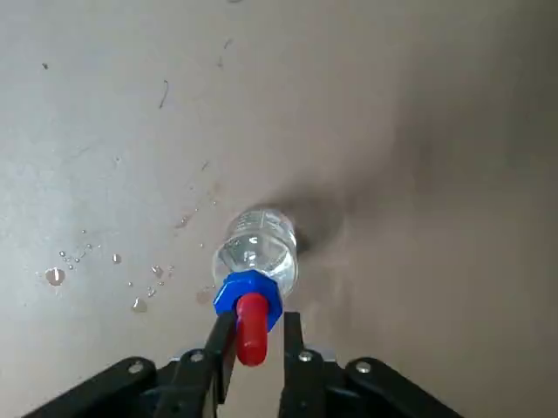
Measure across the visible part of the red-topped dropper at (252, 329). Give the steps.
Physical size ≈ 1.3 cm
Edge pixels: (237, 329), (267, 329)
Size in pixels = 267 − 237 = 30 px
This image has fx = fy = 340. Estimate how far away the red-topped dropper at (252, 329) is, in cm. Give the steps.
Depth = focal length × physical size ÷ size in pixels = 340 × 1.3 ÷ 30 = 14.7 cm
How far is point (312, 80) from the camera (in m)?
0.243
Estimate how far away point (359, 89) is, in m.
0.245
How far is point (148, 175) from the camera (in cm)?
26.2
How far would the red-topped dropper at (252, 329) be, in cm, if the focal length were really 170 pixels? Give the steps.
Depth = focal length × physical size ÷ size in pixels = 170 × 1.3 ÷ 30 = 7.4 cm
